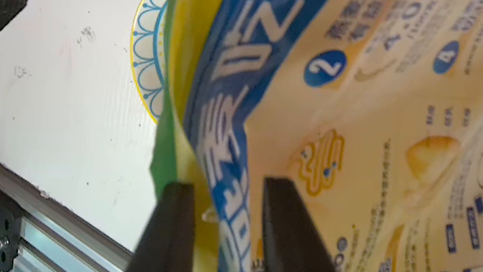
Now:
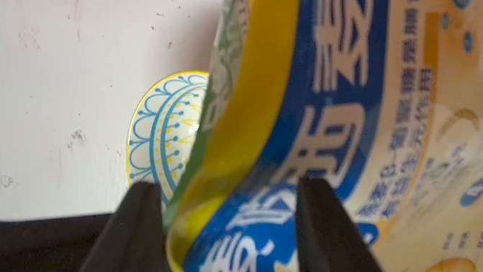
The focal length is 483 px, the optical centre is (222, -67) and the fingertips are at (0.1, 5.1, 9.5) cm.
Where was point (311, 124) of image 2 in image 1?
out of view
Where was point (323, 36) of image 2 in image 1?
out of view
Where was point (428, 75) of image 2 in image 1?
out of view
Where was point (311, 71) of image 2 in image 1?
out of view
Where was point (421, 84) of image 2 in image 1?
out of view
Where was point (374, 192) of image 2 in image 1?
[347, 8]
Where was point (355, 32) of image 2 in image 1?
out of view
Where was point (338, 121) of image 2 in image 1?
out of view
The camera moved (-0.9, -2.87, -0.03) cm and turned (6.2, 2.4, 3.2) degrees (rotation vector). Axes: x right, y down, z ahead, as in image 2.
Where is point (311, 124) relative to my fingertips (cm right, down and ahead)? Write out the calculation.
Match in image 1: out of view, so can't triangulate
Depth: about 9.2 cm
Right of the camera: about 1.7 cm
Down from the camera: about 3.4 cm
From the fingertips = (right, down, depth) - fingertips = (1.7, 3.4, 9.2) - (0.1, 5.1, 9.5) = (1.6, -1.7, -0.3) cm
Is that point where the fingertips would close? maybe
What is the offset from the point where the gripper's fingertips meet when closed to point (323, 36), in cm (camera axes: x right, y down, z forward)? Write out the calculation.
Match in image 1: out of view, so can't triangulate
Depth: about 9.1 cm
Right of the camera = (x - centre x) * depth / focal length = (323 - 222) * 9.1 / 483 = 1.9 cm
Down from the camera = (y - centre y) * depth / focal length = (36 - (-67)) * 9.1 / 483 = 1.9 cm
From the fingertips = (right, down, depth) - fingertips = (1.9, 1.9, 9.1) - (0.1, 5.1, 9.5) = (1.8, -3.2, -0.4) cm
Is that point where the fingertips would close? no
